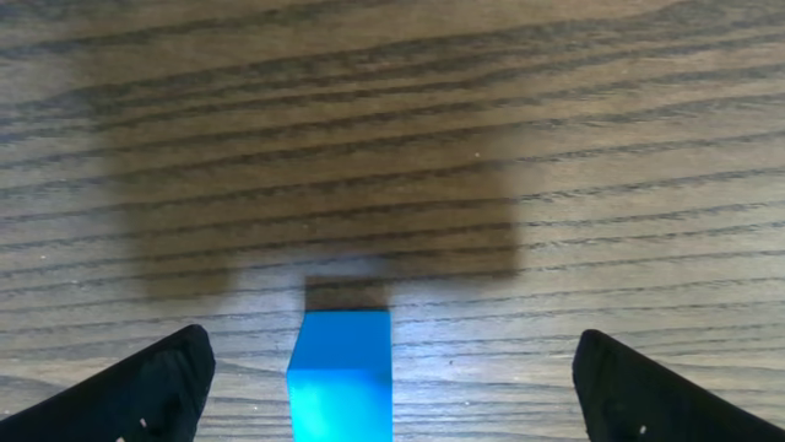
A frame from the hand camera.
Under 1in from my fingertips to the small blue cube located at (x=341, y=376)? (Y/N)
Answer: Y.
